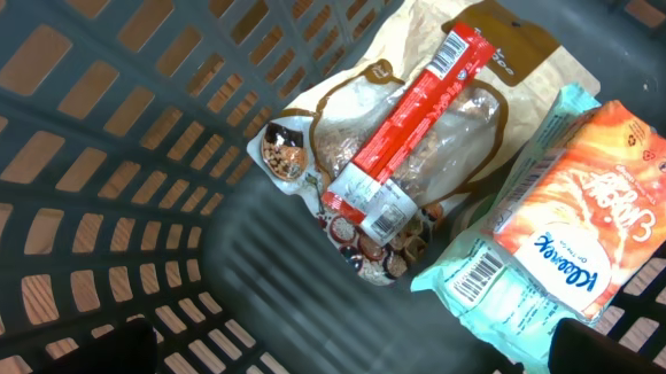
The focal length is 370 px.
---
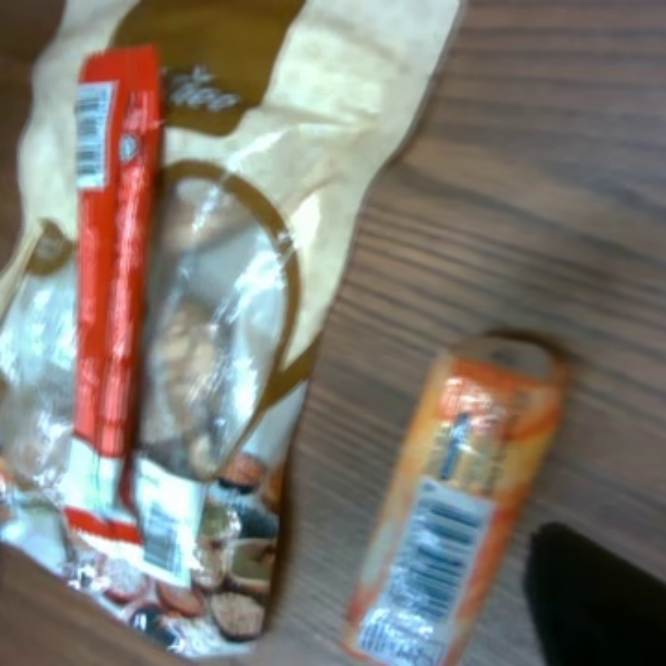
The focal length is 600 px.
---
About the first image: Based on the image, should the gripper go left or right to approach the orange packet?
right

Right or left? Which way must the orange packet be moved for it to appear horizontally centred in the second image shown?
left

